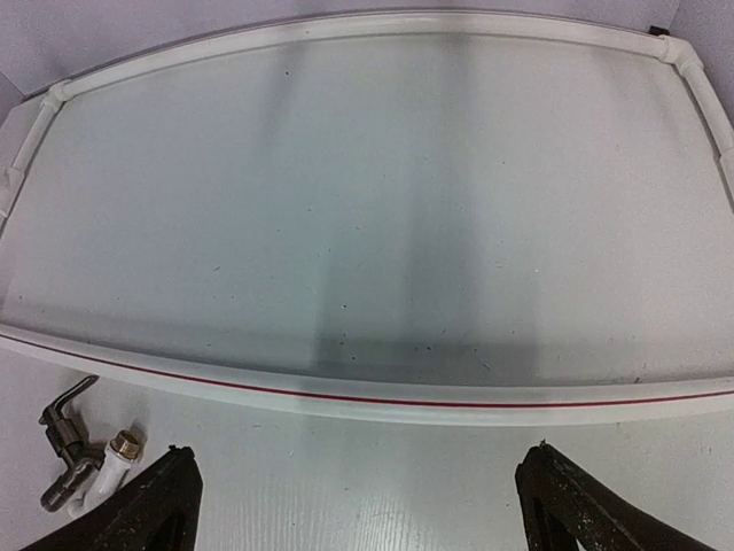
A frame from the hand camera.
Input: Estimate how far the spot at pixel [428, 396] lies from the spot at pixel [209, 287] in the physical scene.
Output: 19 cm
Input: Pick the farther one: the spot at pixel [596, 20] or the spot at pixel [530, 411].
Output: the spot at pixel [596, 20]
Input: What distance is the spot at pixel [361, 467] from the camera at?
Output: 24 cm
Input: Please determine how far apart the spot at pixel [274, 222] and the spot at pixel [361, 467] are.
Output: 20 cm
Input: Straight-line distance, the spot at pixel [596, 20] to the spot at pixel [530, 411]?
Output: 50 cm
